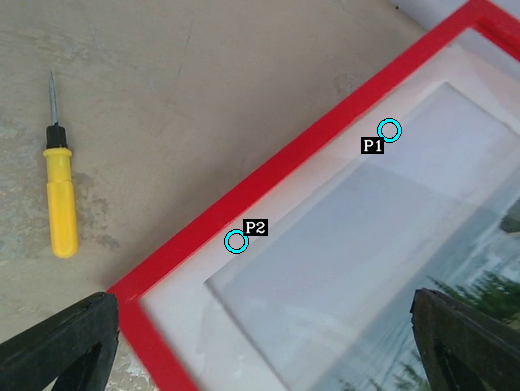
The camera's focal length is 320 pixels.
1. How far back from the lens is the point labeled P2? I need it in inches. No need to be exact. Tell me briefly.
Around 11 inches.
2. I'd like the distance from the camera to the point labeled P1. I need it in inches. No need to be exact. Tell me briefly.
Estimated at 12 inches.
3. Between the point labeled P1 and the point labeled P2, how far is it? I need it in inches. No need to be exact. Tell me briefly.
Roughly 7 inches.
